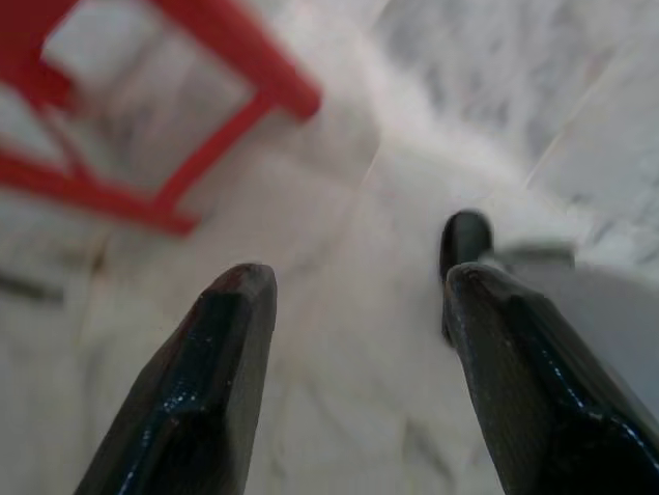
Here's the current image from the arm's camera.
| pixel (385,424) camera range (millimetres) | 644 |
| lens-to-pixel (461,137) distance (millimetres) | 623 |
| estimated depth of pixel (494,75) (millimetres) | 613 |
| pixel (210,23) camera range (millimetres) | 380 |
| farther from viewpoint pixel (553,189) vs pixel (66,449) | pixel (66,449) |
| pixel (289,411) z-depth (millimetres) | 670 |
